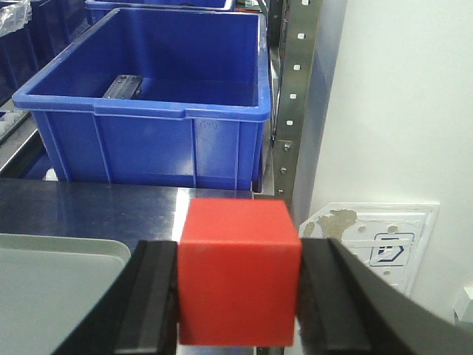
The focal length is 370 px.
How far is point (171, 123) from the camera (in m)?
0.48
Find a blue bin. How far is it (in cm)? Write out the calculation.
Position in the image: (189, 132)
Endpoints: (19, 90), (270, 103)
Span in pixels = √((270 − 19)² + (103 − 90)²) = 251 px
Real span ≈ 33.3 cm
Depth = focal length × real span / span in pixels = 370 × 33.3 / 251 = 49.1 cm
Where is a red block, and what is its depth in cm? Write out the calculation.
Position in the image: (239, 251)
Endpoints: (178, 271), (298, 273)
Span in pixels = √((298 − 178)² + (273 − 271)²) = 120 px
Real span ≈ 3.4 cm
Depth = focal length × real span / span in pixels = 370 × 3.4 / 120 = 10.5 cm
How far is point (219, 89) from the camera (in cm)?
86.2
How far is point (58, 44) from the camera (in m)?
0.99
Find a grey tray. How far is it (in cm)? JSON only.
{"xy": [55, 277], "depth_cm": 38.7}
